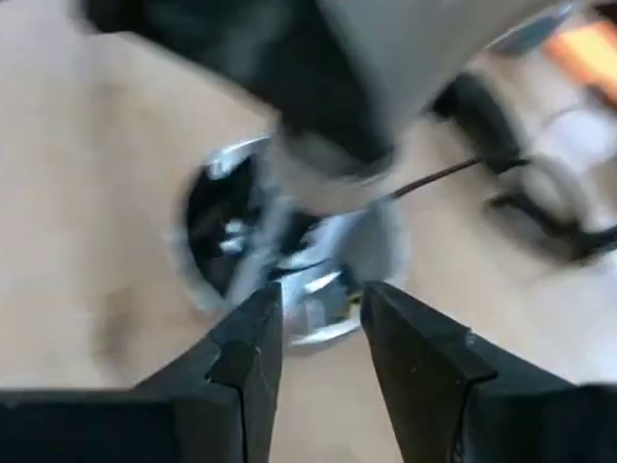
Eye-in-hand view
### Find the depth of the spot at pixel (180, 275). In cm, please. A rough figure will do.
Looks like 17 cm.

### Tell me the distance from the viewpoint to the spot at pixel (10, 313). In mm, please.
About 148 mm.

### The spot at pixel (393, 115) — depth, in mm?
Roughly 99 mm from the viewpoint.

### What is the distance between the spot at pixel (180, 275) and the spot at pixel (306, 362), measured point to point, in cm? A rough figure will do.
~6 cm

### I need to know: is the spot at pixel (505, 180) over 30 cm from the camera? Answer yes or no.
no

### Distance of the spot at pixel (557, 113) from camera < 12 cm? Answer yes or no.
no

